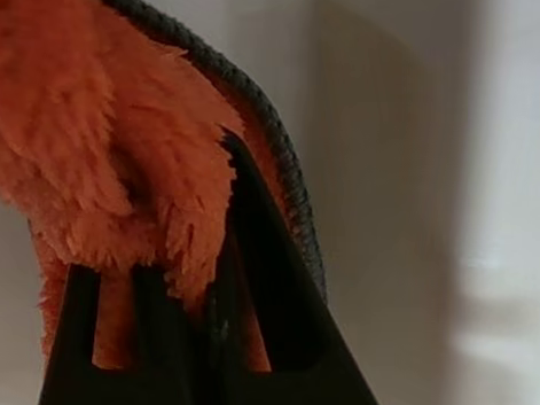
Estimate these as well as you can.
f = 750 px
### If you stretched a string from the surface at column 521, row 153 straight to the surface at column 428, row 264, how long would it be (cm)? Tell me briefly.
Estimated: 5.8 centimetres.

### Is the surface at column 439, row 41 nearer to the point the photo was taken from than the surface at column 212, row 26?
no

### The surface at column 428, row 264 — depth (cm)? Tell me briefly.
24.7 centimetres, roughly.

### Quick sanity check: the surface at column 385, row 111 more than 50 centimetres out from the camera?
no

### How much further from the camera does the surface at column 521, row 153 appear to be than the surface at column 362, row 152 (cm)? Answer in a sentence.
That's about 5.8 centimetres.

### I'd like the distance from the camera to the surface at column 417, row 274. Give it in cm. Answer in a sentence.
The depth is 24.5 centimetres.

